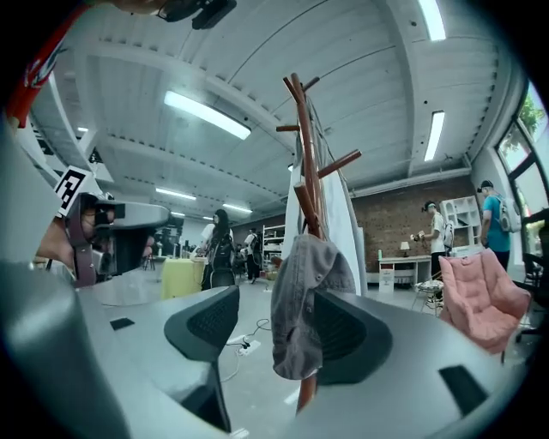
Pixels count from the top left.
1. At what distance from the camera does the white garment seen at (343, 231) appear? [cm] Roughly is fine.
28 cm
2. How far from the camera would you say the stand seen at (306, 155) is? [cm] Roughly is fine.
26 cm
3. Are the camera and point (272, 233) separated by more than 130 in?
yes
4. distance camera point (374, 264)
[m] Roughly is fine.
2.85 m
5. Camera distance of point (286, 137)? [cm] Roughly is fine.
183 cm
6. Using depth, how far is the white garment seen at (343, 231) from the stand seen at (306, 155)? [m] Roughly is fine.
0.19 m
